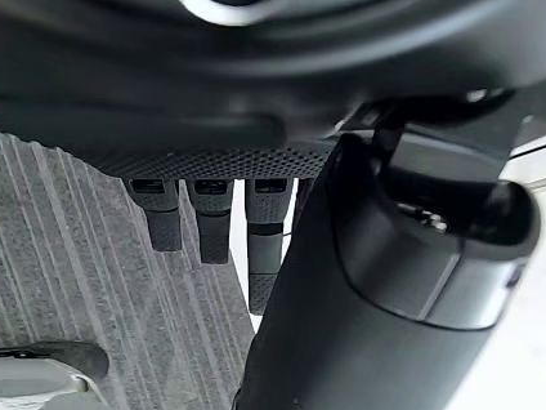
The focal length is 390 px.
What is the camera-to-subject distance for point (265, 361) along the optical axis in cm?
9.0

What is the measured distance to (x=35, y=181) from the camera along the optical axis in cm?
54.5

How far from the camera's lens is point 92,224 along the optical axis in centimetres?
57.5

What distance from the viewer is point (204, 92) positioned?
5.9 cm

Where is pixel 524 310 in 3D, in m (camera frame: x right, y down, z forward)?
(0.236, 0.100, 0.374)

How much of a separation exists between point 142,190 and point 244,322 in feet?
1.992

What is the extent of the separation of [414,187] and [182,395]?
2.121 feet

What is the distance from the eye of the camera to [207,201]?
0.146 meters

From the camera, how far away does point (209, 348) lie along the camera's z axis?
650mm

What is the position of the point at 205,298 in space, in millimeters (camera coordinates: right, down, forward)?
(-120, 164, 664)

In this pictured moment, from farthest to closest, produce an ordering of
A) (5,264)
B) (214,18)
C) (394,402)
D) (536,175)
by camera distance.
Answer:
1. (5,264)
2. (536,175)
3. (394,402)
4. (214,18)

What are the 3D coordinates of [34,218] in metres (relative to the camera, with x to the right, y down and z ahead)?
(-0.340, 0.019, 0.534)

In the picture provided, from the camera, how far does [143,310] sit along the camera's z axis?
59.5 cm

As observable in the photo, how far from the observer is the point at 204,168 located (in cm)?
10.2

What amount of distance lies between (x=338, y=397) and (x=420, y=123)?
55 millimetres

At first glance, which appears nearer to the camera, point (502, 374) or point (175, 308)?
point (502, 374)

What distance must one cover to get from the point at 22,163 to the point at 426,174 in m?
0.607

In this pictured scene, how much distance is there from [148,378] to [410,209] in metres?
0.616

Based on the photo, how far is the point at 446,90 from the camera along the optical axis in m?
0.062

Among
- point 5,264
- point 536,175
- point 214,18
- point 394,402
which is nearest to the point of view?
point 214,18

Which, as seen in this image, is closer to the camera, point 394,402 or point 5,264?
point 394,402

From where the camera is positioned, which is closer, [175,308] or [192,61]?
[192,61]
